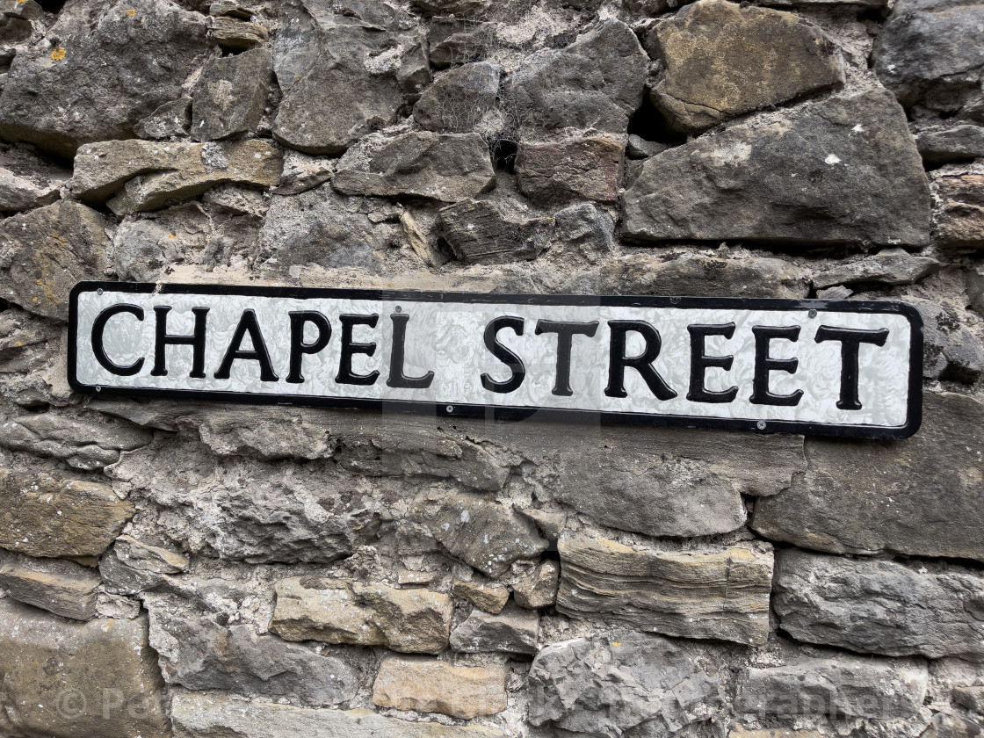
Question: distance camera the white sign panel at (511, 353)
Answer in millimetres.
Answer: 799 millimetres

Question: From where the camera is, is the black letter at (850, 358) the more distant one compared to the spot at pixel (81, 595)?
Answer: No

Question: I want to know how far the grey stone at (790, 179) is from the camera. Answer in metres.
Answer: 0.772 metres

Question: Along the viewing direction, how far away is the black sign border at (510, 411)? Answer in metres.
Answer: 0.801 metres

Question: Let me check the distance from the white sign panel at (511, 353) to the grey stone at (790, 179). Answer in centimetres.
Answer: 36.7 centimetres

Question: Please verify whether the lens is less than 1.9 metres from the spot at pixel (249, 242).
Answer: Yes

